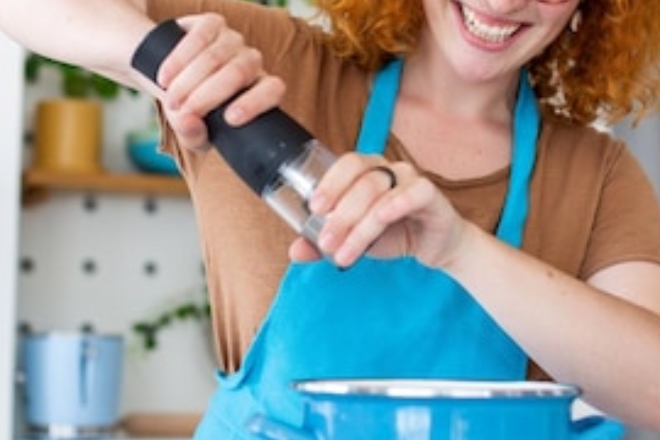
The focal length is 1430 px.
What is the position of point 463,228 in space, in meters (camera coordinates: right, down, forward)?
(0.12, 0.01, 1.26)

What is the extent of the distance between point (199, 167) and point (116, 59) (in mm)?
182

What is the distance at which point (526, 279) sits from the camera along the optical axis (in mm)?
1275

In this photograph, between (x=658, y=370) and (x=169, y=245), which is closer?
(x=658, y=370)

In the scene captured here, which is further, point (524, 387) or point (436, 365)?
point (436, 365)

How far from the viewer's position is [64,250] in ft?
10.2

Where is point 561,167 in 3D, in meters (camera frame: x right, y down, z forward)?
(0.27, -0.06, 1.65)

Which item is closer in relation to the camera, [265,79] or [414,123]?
[265,79]

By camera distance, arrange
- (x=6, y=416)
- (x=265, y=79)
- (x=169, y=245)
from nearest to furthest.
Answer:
(x=265, y=79)
(x=6, y=416)
(x=169, y=245)

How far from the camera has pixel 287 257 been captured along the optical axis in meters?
1.56

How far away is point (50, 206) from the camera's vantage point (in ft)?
10.2

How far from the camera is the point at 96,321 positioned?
10.3 feet

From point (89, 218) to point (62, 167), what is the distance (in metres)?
0.24

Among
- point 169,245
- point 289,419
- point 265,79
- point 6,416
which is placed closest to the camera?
point 265,79

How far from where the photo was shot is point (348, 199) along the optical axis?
114cm

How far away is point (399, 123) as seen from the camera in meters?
1.66

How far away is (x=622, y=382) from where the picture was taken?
4.41 feet

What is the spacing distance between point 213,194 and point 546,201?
0.38 m

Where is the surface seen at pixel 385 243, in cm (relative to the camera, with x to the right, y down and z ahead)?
(5, 2, 125)

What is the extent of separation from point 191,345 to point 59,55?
5.81ft

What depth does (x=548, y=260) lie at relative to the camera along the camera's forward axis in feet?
5.26

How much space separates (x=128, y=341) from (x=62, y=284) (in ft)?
0.62

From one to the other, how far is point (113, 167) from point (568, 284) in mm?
2010
